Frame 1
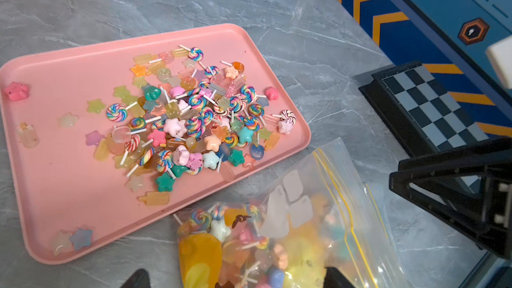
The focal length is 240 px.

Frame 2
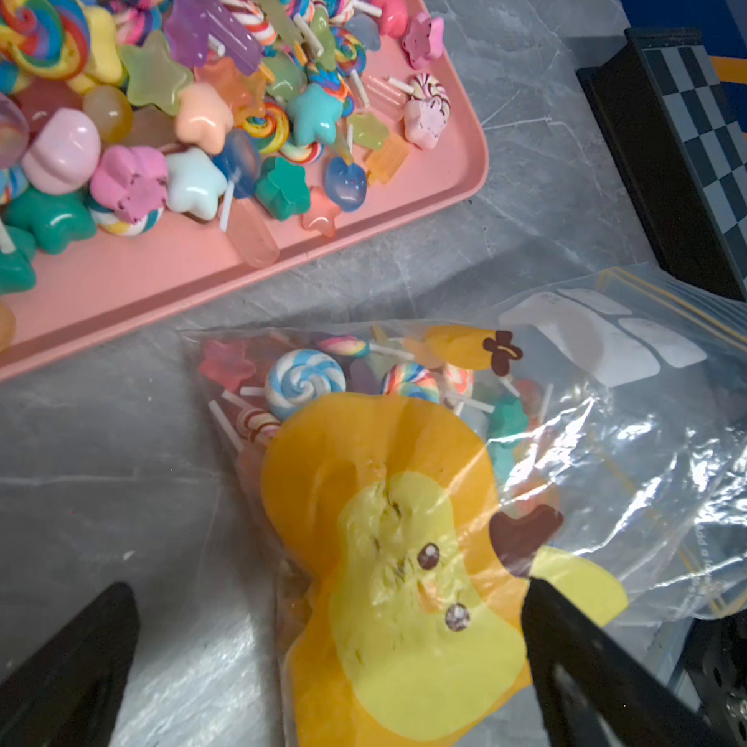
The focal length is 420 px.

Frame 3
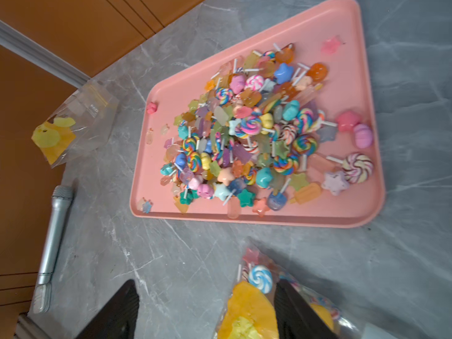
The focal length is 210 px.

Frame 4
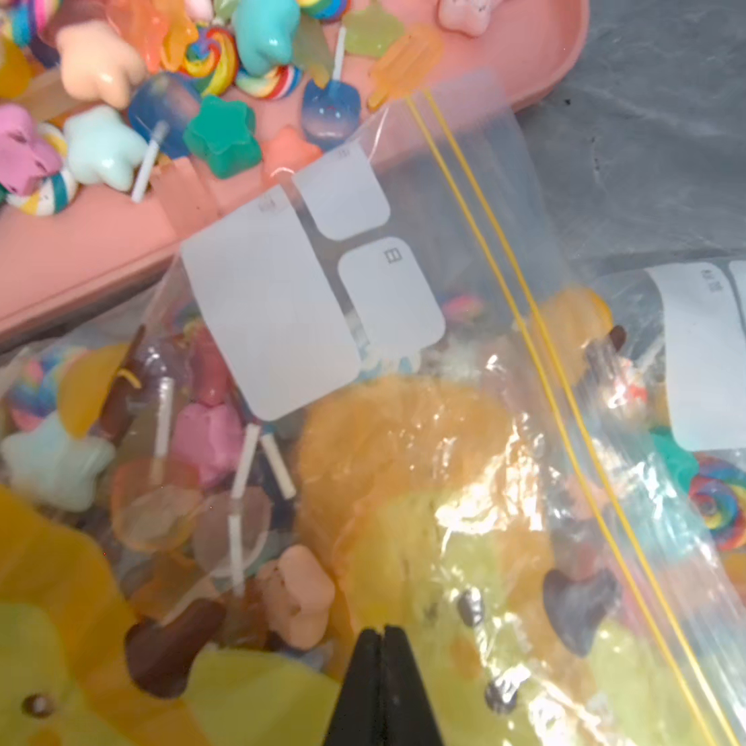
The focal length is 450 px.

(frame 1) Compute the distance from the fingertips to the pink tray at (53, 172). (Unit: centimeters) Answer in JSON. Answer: {"answer_cm": 27.5}
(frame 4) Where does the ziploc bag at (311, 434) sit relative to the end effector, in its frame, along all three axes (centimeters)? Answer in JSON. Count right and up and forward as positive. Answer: {"right_cm": -1.7, "up_cm": 3.4, "forward_cm": 2.7}
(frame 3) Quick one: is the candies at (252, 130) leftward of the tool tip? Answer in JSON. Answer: {"answer": false}
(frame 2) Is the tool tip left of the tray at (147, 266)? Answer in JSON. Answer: {"answer": false}
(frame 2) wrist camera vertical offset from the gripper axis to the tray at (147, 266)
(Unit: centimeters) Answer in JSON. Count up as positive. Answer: {"up_cm": 5.2}
